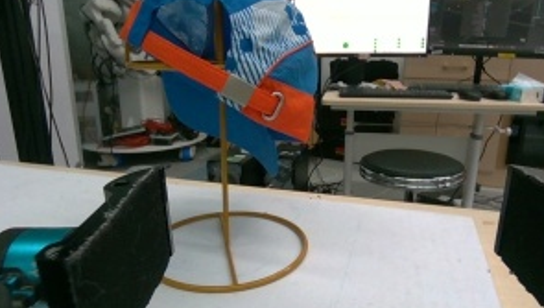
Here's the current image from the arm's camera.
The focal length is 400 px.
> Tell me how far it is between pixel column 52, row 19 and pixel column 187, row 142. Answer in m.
roughly 1.21 metres
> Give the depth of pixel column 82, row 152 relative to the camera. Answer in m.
roughly 2.93 metres
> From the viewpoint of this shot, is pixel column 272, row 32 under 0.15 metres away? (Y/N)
N
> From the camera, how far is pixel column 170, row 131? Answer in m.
roughly 3.09 metres
